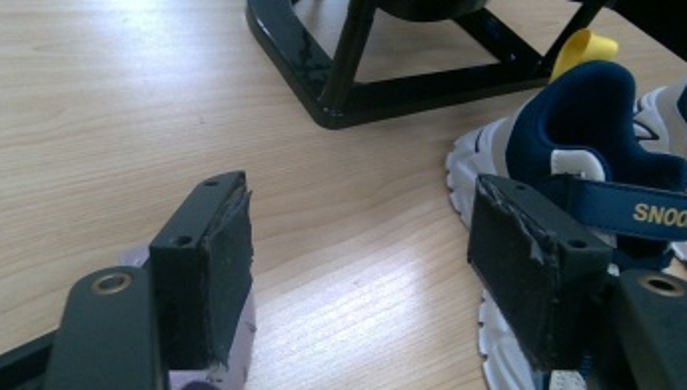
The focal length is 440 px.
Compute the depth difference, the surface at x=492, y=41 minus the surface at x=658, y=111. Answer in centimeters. 7 cm
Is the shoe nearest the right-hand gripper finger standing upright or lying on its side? It is standing upright on its sole.
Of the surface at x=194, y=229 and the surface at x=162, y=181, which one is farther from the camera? The surface at x=162, y=181
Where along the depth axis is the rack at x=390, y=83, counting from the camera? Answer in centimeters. 33 cm
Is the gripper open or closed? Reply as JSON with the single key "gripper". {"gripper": "open"}
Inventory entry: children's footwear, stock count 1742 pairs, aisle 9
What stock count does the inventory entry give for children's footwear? 1742 pairs
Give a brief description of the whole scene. Two dark gripper fingers reach over a light wood-grain surface. To the right is a pair of navy and white shoes, one with a yellow tab, and a pale purple object is partly hidden behind the left finger. A black frame stands at the top of the view.
